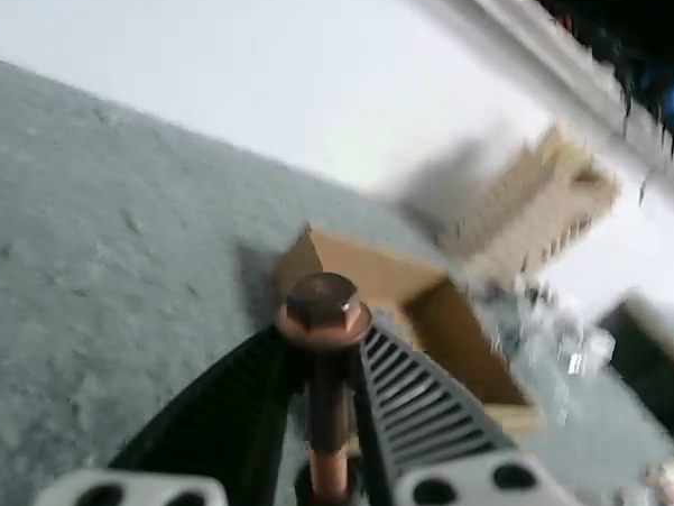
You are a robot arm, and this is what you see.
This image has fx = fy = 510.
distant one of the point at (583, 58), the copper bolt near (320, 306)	the point at (583, 58)
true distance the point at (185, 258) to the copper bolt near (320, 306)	22.6 cm
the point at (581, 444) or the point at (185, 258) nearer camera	the point at (185, 258)
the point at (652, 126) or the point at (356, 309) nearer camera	the point at (356, 309)
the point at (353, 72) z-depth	48.7 cm
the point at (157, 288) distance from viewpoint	28.7 cm
